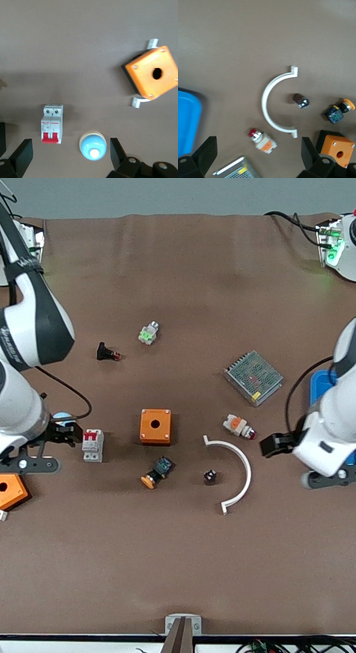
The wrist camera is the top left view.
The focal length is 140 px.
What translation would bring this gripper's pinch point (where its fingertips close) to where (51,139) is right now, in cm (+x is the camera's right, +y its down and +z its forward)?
(-5.1, 3.6, 10.7)

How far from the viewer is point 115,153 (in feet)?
0.421

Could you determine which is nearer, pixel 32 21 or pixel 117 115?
pixel 32 21

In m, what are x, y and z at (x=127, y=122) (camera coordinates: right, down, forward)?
(0.092, 0.081, 0.349)

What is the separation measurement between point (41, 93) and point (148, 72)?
0.743 feet

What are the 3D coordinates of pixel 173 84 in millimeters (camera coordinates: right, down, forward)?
(157, -9, 277)

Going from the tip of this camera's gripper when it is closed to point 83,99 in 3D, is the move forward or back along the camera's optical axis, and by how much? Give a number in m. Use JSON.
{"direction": "forward", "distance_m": 0.169}

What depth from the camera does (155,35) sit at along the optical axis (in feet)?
1.054

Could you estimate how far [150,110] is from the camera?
349 millimetres

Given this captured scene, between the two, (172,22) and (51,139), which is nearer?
(51,139)

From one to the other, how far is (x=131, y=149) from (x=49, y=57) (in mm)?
298

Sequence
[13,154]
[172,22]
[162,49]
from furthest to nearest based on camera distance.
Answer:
1. [172,22]
2. [162,49]
3. [13,154]

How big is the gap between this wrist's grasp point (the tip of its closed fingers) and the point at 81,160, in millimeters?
226

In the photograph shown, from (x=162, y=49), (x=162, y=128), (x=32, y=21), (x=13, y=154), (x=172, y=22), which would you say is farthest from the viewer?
(x=162, y=128)

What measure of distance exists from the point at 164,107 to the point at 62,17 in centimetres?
31.0

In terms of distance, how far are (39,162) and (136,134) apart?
25.1 cm

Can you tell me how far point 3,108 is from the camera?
1.049 ft

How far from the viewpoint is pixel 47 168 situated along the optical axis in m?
0.353

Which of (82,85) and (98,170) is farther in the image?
(98,170)

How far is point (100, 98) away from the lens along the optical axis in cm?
33.4

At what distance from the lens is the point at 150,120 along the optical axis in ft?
1.158

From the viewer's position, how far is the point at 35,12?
29.3cm

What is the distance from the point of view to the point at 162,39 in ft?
1.064

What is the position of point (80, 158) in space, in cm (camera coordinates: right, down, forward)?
(-2.1, 17.2, 35.5)

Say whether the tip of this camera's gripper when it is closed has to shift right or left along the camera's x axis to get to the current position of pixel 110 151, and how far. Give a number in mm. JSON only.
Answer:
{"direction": "right", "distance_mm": 42}

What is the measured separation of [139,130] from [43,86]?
252 millimetres

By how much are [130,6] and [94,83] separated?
180 millimetres
